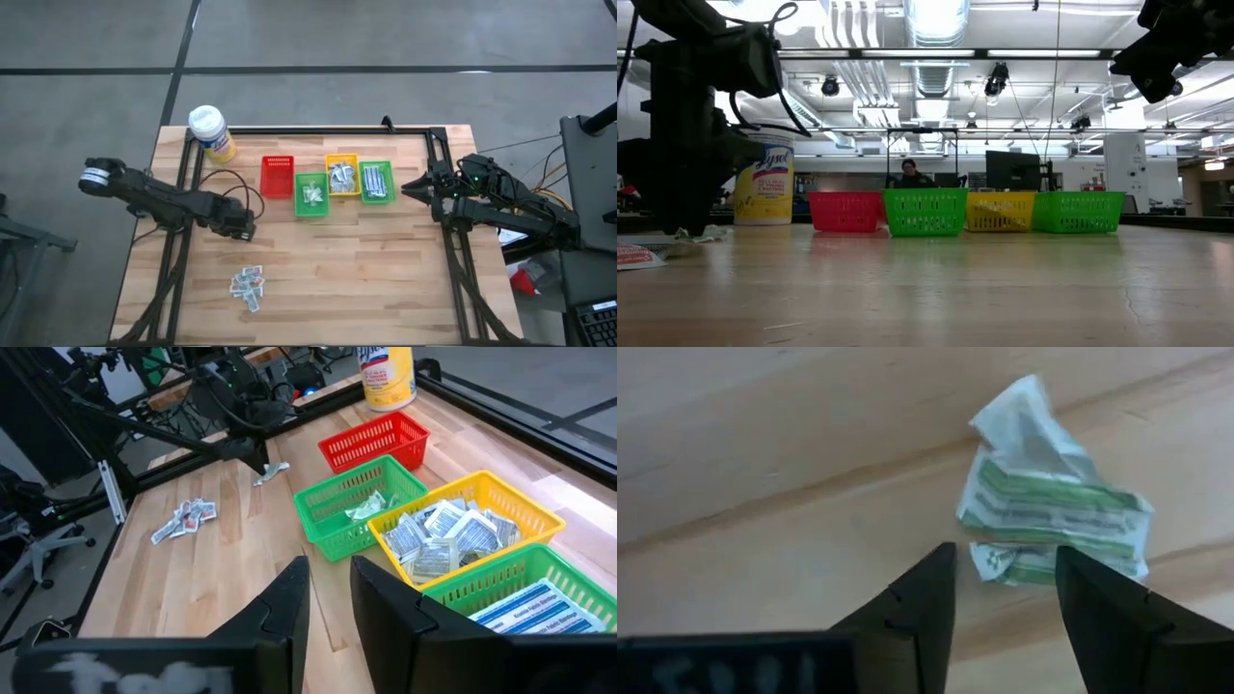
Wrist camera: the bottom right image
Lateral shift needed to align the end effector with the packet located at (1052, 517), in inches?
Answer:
With respect to the gripper tips, the lateral displacement of the packet located at (1052, 517) is 0.4in to the right.
